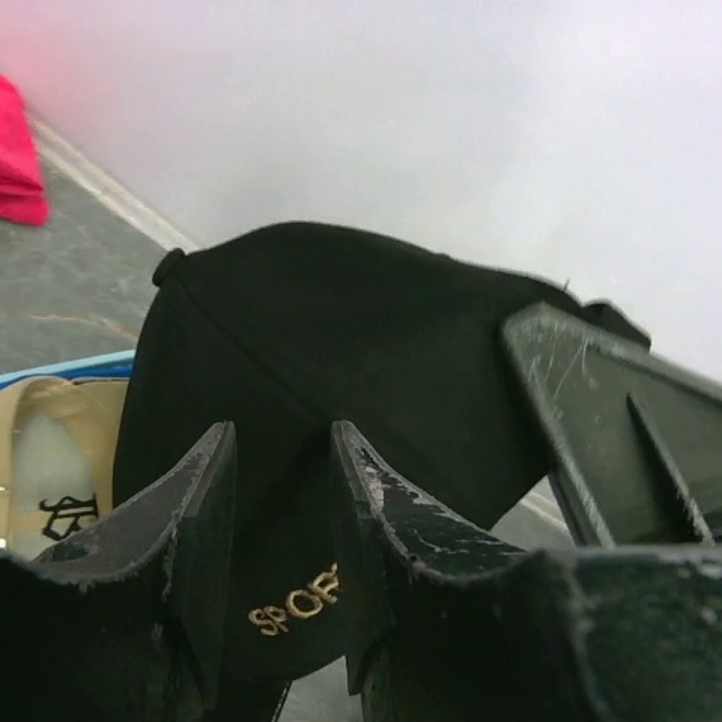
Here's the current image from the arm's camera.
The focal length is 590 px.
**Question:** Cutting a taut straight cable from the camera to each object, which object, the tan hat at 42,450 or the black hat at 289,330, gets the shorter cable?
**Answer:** the black hat

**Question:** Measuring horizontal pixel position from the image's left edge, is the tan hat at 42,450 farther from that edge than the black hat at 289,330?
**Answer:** no

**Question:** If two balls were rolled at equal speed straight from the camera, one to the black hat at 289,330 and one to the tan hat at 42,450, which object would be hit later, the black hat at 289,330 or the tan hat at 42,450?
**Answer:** the tan hat

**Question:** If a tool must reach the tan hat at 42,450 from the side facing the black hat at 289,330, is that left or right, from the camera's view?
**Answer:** right

